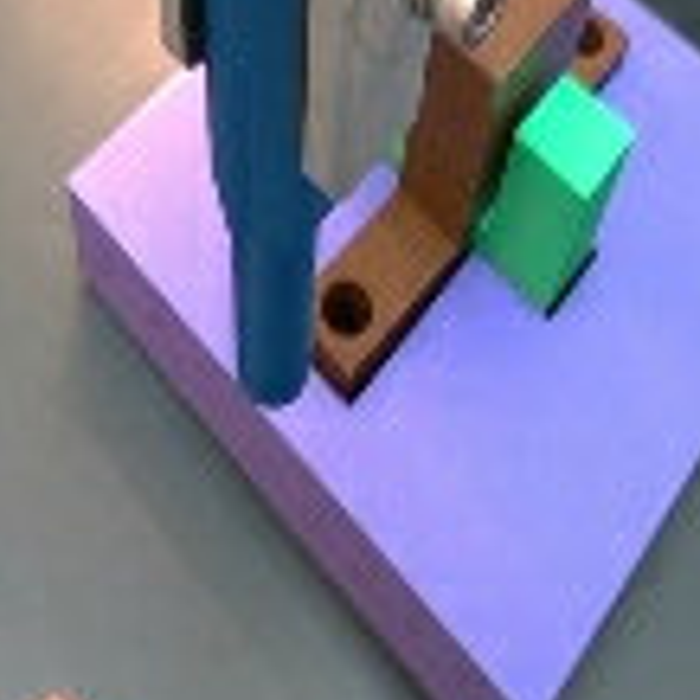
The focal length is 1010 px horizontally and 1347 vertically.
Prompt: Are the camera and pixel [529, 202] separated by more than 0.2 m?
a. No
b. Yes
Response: b.

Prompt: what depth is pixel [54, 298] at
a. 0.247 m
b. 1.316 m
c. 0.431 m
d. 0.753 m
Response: c.

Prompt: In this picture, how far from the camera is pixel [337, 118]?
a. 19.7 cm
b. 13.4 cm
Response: b.

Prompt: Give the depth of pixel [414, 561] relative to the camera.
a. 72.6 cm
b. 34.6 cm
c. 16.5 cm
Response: b.

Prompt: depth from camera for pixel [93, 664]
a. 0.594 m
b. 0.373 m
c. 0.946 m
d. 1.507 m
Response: b.

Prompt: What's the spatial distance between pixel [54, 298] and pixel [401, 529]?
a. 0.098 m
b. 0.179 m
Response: b.

